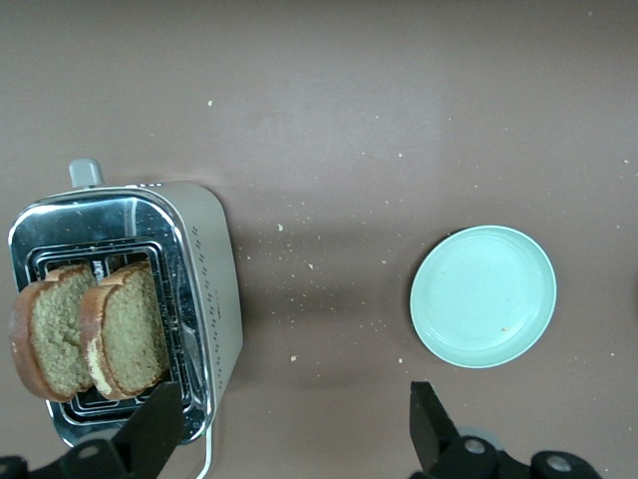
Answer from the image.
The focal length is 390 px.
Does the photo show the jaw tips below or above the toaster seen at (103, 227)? below
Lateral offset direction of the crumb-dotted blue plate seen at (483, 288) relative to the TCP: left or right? right
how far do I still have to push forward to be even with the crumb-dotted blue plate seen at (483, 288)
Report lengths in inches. 14.3 in
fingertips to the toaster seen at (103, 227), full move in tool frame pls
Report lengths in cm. 17.2 cm left, 6.2 cm up and 16.1 cm forward
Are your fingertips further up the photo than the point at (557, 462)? yep
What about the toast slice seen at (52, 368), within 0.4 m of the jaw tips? yep
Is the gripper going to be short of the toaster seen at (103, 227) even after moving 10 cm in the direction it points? yep
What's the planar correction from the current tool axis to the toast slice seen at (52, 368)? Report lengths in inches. 8.0 in left and 1.9 in down
